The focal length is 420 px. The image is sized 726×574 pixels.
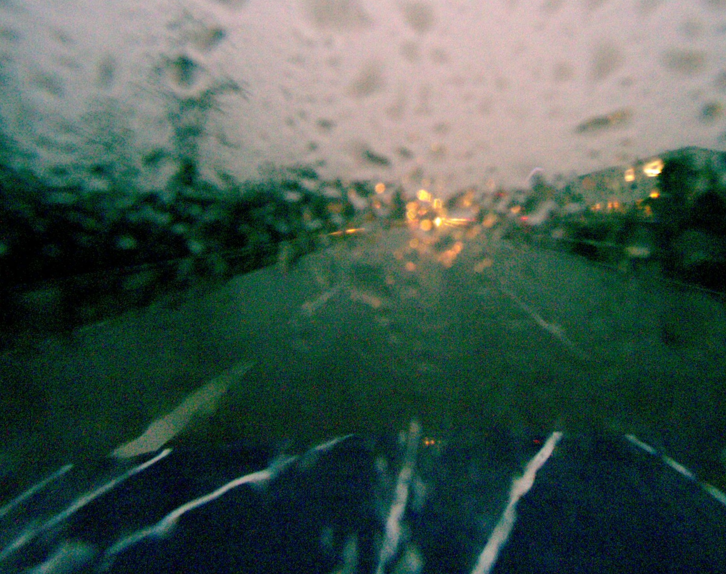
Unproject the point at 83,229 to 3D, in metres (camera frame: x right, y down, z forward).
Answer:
(-9.93, -2.20, 16.39)

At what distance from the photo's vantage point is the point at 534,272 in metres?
11.6

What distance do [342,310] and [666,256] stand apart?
10161mm

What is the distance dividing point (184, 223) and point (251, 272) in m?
13.6

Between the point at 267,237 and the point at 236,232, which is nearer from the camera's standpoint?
the point at 236,232

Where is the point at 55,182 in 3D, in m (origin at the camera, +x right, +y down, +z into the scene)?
(-31.90, -11.27, 47.51)

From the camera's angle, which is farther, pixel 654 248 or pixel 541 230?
pixel 541 230

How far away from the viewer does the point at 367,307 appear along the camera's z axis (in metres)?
8.23

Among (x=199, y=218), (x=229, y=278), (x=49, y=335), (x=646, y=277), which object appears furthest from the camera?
(x=199, y=218)

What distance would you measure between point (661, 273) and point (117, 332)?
38.1ft

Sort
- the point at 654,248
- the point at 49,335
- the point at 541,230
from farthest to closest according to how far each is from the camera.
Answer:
the point at 541,230 → the point at 654,248 → the point at 49,335

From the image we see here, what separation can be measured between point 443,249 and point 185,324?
15.2 m

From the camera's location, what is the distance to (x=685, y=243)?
10.1m

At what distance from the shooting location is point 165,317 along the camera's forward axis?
344 inches

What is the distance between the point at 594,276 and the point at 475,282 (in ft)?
10.2

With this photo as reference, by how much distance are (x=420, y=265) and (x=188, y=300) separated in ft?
24.3

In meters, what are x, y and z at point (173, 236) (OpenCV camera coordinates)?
(-8.46, -2.42, 20.19)

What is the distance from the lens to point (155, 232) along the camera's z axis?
19.5 meters

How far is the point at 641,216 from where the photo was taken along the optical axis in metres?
36.4

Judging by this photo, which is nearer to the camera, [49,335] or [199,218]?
[49,335]

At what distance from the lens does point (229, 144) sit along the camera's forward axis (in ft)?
87.5

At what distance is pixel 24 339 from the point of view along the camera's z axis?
26.5 ft

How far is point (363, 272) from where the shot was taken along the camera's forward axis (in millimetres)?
13613
